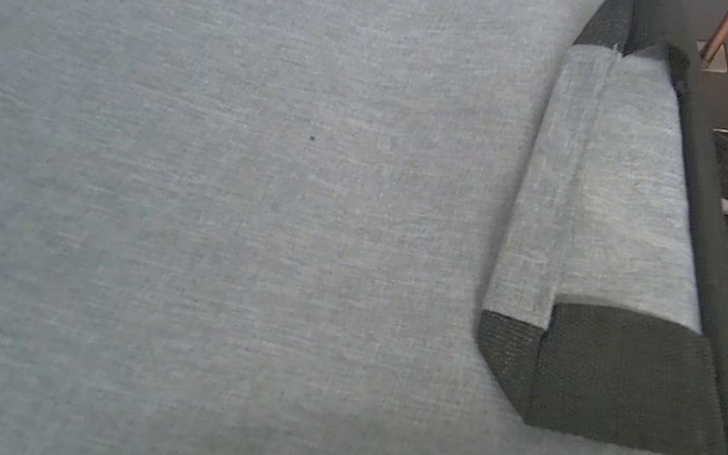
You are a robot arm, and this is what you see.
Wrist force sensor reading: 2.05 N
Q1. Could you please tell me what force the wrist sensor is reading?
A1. The wrist force sensor is reading 2.05 N.

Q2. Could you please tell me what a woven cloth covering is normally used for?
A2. It is normally used to cover and protect the surface or item beneath it.

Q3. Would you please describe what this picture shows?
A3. The picture shows a close view of a light grey fabric surface with a small dark speck on it, and a folded grey and dark grey fabric piece along the right side.

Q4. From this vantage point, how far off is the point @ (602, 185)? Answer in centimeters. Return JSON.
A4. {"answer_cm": 15.7}

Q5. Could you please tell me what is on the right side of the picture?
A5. It is a folded piece of light grey fabric with dark grey sections at its ends.

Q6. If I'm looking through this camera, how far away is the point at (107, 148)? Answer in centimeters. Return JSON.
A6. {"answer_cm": 17.5}

